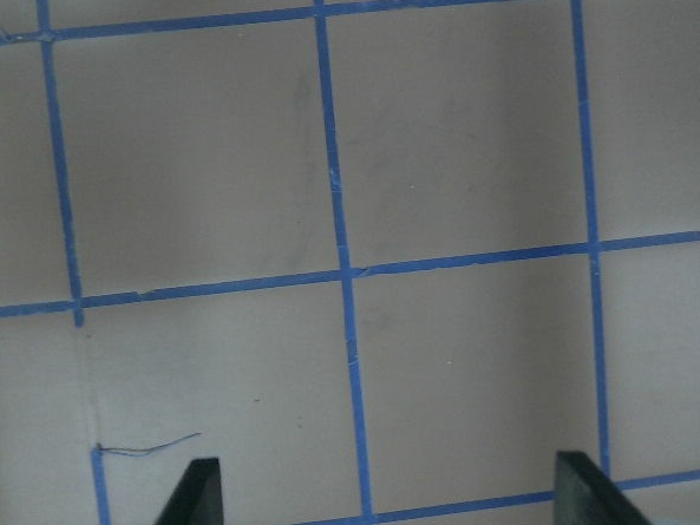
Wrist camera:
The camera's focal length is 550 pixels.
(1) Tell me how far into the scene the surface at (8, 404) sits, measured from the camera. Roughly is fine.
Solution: Approximately 496 millimeters.
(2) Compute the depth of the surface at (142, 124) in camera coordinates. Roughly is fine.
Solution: 490 millimeters.
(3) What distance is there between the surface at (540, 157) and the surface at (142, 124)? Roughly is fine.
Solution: About 365 millimeters, straight-line.
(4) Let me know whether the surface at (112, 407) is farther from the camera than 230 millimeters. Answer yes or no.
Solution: yes
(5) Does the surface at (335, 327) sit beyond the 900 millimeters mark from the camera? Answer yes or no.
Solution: no
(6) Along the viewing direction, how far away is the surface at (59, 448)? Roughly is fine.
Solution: It's roughly 502 millimeters from the lens.
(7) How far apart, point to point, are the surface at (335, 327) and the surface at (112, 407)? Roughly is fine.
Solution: They're about 219 millimeters apart.
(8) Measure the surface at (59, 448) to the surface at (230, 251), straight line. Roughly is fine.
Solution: Close to 242 millimeters.
